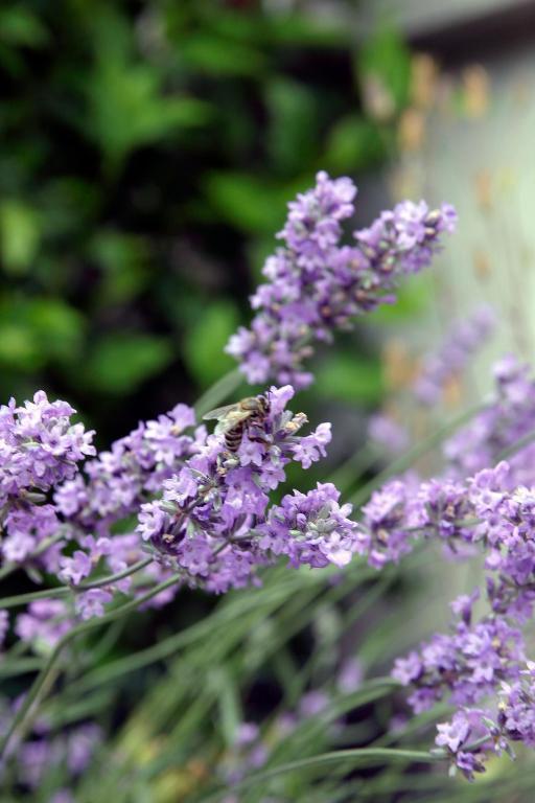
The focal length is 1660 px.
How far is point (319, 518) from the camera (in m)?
0.335
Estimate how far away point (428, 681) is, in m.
0.384
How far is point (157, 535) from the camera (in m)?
0.341
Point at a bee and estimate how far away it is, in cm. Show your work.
Position in the image: (238, 418)
Edges: (216, 434), (268, 398)
Size in pixels = √((268 - 216)² + (434 - 398)²) = 63 px
True size ≈ 1.3 cm
Distance from the camera = focal length · true size / size in pixels = 1660 · 1.3 / 63 = 34.3 cm
